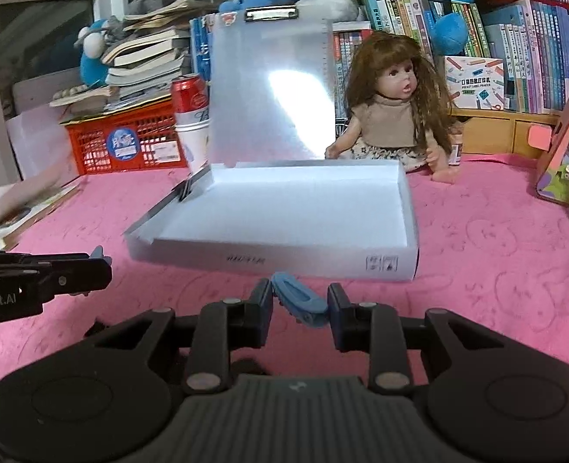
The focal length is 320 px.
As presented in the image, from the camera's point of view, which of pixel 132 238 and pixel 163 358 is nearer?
pixel 163 358

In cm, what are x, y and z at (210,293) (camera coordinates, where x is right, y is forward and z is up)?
(-6.8, 28.9, -5.7)

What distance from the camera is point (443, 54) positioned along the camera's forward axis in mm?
468

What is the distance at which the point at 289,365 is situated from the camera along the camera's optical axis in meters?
0.213

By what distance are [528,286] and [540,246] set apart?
8.0 cm

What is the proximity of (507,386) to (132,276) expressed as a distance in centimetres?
34.4

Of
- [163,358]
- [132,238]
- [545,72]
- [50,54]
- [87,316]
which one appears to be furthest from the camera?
[50,54]

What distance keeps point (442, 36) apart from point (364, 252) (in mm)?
453

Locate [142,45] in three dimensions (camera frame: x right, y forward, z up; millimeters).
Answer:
(-296, 532, 370)

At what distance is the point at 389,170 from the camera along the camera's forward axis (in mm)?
447

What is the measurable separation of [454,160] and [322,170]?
0.779 ft

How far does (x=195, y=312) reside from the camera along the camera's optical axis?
26.9 cm

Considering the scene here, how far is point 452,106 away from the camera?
0.483 meters

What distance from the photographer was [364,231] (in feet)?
1.144

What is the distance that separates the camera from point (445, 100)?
44.9 cm

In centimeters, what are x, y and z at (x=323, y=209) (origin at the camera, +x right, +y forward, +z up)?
(4.8, 40.2, 2.8)

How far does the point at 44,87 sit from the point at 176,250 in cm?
69.5

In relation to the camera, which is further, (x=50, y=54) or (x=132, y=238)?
(x=50, y=54)

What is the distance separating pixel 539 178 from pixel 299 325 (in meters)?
0.391

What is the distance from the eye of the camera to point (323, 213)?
393 millimetres

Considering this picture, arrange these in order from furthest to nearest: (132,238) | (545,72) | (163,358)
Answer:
(545,72)
(132,238)
(163,358)

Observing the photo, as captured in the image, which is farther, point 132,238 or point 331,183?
point 331,183

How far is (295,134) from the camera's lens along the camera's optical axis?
541mm
